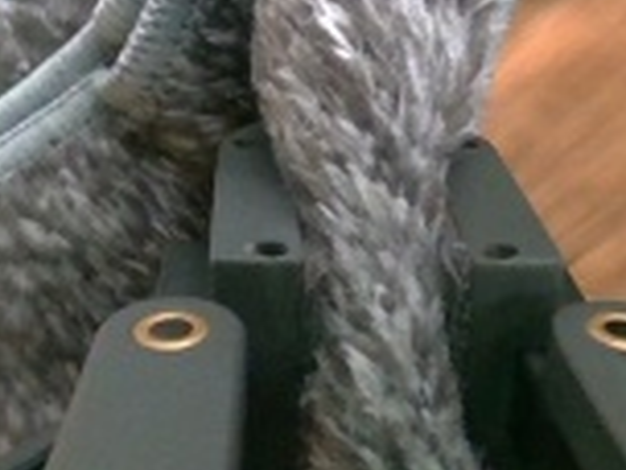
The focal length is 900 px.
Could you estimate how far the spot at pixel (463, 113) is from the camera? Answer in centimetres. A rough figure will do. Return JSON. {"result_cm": 9}
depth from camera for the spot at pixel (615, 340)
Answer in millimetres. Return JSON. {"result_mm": 77}
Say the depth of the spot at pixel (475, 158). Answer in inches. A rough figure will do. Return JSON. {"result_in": 4}
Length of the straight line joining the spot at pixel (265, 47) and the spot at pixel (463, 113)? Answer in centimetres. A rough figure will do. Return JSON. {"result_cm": 2}
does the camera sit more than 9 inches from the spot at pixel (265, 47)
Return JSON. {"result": false}
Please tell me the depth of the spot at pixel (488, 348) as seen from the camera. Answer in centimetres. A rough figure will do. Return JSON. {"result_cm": 9}
